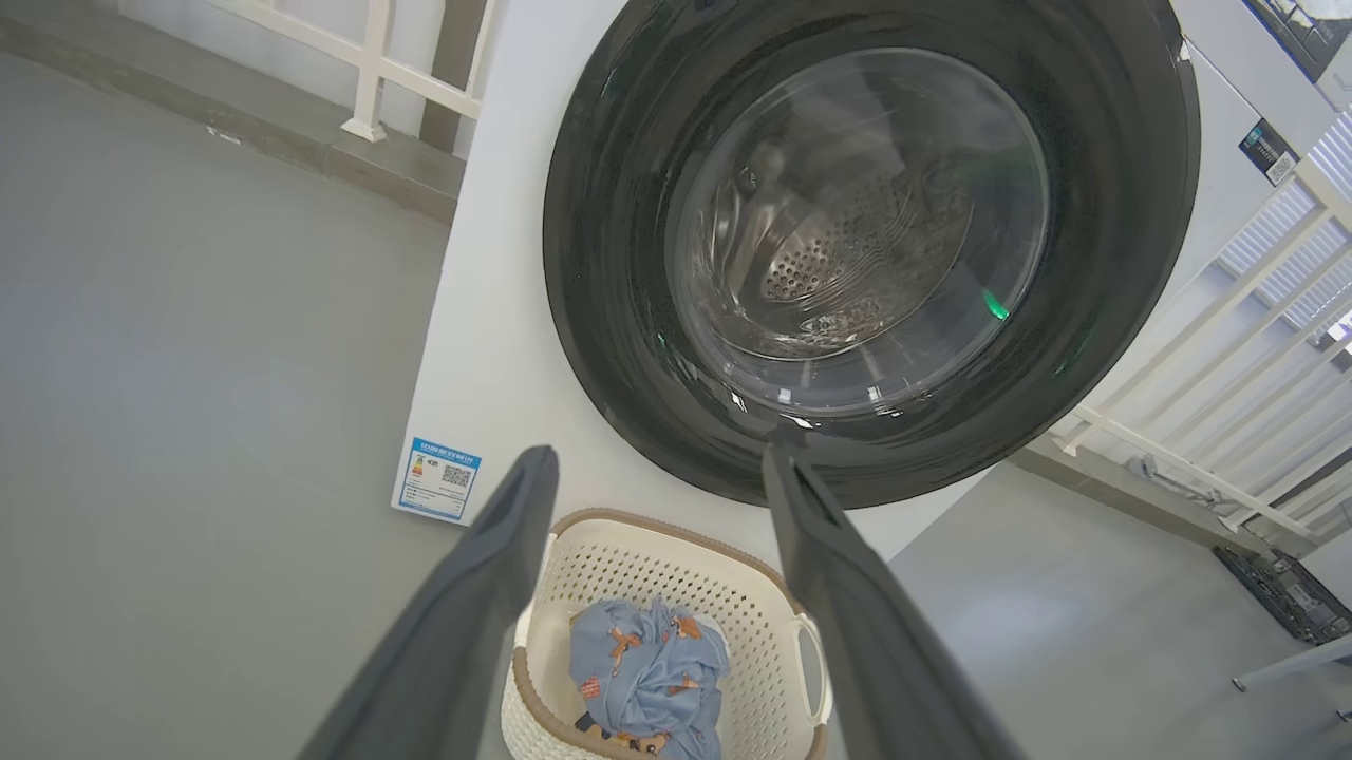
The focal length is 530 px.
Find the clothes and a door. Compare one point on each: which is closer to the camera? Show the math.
Clothes: pixel (644, 677), depth ~ 45.2 cm
Door: pixel (613, 318), depth ~ 40.5 cm
Comparison: 40.5 < 45.2
Closer to the camera: door
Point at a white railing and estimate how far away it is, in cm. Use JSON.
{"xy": [1195, 336], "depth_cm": 145.0}
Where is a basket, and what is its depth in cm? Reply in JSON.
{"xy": [676, 571], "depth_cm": 58.2}
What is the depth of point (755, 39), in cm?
31.9
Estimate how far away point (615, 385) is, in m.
0.44
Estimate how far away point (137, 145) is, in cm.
86.2
